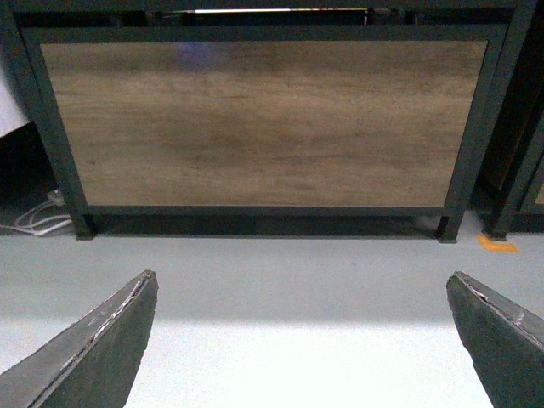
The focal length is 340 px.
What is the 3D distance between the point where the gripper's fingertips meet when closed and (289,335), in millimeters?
643

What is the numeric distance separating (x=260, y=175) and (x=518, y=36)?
62.0 cm

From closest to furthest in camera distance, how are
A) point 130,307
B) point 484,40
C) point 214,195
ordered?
point 130,307 → point 484,40 → point 214,195

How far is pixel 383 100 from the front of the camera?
29.19 inches

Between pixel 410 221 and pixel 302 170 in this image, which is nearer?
pixel 302 170

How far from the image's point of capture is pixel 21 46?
711mm

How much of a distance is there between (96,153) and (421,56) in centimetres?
77.3

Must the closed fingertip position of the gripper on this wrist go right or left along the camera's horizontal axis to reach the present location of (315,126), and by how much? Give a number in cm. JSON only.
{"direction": "right", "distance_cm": 9.2}

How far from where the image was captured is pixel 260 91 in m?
0.736

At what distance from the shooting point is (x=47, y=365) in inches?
2.49

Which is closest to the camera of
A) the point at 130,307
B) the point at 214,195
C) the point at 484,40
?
the point at 130,307

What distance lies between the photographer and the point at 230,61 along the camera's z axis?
2.318 feet

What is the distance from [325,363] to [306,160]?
449 millimetres

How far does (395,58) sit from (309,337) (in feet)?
1.979

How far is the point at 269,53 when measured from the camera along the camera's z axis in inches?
27.45

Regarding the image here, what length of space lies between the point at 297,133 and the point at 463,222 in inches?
24.28

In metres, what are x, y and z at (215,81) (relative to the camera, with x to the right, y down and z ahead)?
(-0.122, -0.274, 0.728)

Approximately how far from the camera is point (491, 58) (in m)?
0.700

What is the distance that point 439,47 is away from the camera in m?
0.685

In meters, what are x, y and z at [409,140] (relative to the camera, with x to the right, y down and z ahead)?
(0.320, -0.157, 0.787)

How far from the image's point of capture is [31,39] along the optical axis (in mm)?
698

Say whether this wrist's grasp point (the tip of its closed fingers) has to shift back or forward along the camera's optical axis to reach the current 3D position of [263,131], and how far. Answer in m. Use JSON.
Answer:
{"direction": "forward", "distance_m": 0.683}

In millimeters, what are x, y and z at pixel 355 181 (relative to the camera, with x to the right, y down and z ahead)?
(209, -67, 846)

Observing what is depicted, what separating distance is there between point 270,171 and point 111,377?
77.3 centimetres

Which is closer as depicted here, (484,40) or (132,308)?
(132,308)

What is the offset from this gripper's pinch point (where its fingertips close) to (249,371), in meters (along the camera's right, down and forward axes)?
(-0.050, 0.282, 0.528)

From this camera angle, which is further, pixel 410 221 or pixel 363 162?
pixel 410 221
